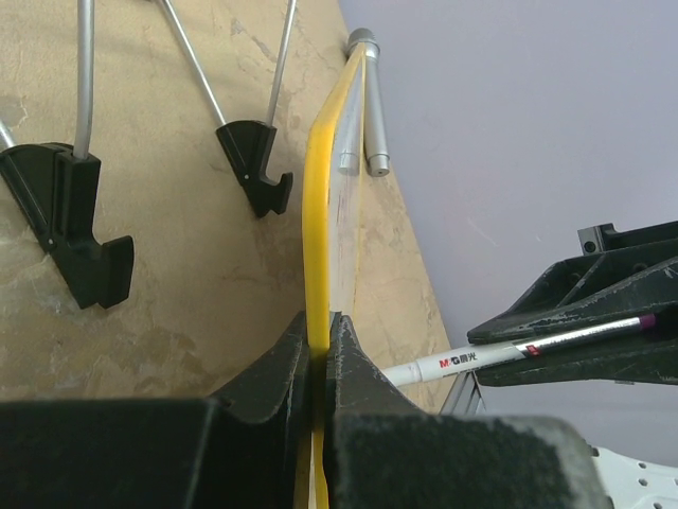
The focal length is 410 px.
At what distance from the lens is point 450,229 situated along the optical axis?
666mm

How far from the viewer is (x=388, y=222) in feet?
1.838

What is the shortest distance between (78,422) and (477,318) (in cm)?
68.2

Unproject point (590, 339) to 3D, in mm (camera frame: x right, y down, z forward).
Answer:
(95, 32, 159)

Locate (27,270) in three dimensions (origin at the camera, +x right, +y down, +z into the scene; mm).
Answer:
(-131, 5, 168)

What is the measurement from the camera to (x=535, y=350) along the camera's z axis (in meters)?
0.162

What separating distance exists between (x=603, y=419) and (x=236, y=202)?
638mm

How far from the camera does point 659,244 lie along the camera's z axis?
0.176 meters

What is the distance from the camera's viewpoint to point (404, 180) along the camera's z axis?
0.682 m

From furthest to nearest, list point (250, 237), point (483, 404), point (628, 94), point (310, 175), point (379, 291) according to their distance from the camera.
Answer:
point (483, 404) > point (628, 94) > point (379, 291) > point (250, 237) > point (310, 175)

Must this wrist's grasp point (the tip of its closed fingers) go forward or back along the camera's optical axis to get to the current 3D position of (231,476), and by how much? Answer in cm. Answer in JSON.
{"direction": "back", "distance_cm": 10.1}

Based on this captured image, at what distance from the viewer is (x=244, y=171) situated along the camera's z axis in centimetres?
30.0

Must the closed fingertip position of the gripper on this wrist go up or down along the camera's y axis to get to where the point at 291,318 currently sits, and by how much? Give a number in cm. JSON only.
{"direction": "down", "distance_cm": 2.2}

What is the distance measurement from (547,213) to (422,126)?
0.766 feet

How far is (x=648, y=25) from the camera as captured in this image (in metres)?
0.534

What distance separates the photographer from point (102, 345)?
185mm

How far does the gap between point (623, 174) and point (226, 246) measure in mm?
557

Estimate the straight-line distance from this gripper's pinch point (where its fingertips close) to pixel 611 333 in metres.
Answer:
0.111

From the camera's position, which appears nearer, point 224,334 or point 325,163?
point 325,163

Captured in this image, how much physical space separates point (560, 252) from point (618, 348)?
503 mm

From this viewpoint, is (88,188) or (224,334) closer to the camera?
(88,188)

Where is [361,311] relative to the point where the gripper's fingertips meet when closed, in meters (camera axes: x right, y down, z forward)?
(0.024, 0.030, 0.272)

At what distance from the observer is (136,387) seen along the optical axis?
0.194m

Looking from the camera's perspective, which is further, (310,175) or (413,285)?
(413,285)

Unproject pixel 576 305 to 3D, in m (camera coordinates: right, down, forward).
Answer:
(0.090, 0.019, 0.160)

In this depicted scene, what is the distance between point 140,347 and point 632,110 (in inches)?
25.50

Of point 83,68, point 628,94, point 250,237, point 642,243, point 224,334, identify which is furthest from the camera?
point 628,94
